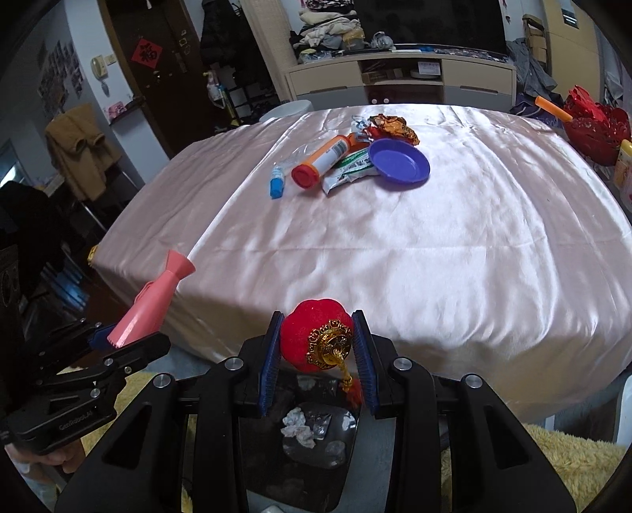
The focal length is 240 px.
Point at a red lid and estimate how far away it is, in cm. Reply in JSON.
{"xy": [303, 175], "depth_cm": 26.0}
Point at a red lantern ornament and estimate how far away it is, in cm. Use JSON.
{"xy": [316, 334], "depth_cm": 10.0}
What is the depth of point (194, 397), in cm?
6.3
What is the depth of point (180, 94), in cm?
168.8
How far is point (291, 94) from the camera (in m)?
1.365
